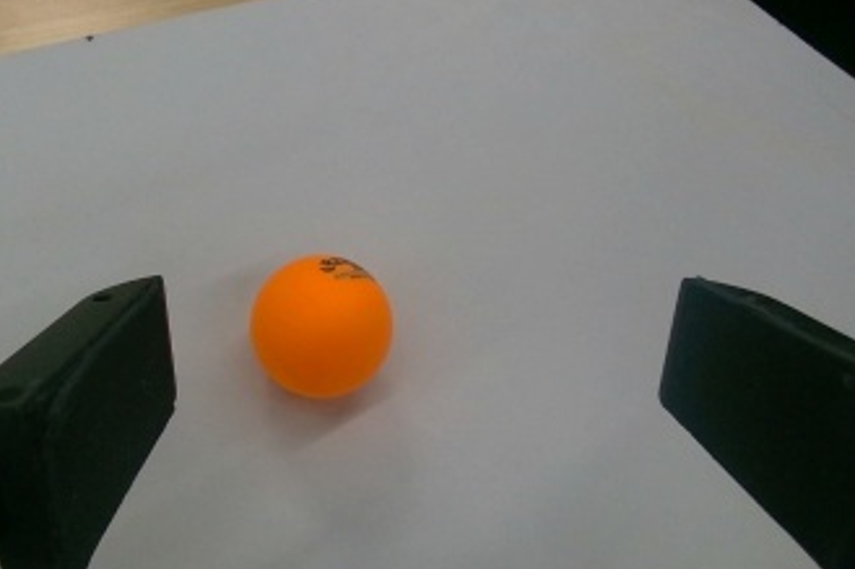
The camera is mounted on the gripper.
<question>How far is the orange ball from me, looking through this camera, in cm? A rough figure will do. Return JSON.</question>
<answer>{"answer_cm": 15}</answer>
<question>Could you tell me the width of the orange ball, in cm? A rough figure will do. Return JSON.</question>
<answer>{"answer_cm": 4}</answer>
